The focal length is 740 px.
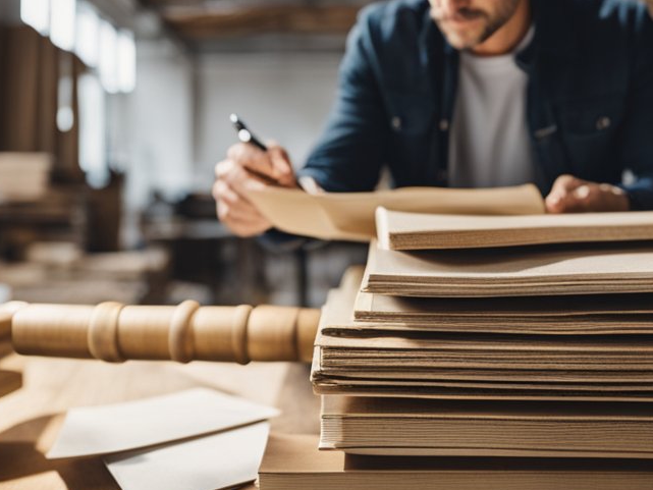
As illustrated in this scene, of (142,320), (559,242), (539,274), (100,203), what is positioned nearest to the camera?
(539,274)

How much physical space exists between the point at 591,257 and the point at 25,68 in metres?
8.19

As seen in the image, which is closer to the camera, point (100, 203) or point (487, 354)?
point (487, 354)

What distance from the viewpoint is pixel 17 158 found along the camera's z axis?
5753mm

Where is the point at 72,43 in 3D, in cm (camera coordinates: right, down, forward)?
(-332, -269, 1023)

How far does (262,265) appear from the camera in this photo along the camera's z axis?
24.2 ft

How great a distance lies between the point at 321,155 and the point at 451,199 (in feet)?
2.24

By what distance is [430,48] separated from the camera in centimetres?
141

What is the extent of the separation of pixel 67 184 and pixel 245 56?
34.4 ft

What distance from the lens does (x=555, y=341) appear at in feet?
1.51

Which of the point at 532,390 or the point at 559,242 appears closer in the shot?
the point at 532,390

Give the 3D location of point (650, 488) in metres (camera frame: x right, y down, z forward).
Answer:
(0.20, 0.15, 0.45)

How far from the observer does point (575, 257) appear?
51 cm

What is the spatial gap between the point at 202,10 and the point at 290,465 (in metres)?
13.4

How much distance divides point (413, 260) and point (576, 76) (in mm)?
984

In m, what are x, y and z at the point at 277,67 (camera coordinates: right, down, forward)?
(-1.04, -3.89, 16.30)

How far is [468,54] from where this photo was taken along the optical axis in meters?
1.45

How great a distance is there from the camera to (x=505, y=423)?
1.52 feet

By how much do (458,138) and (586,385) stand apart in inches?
44.4

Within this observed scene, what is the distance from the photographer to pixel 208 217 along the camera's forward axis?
7303 mm

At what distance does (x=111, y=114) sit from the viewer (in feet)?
40.2

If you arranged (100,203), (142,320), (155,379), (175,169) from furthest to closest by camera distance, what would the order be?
(175,169)
(100,203)
(155,379)
(142,320)

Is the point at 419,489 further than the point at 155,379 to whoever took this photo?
No
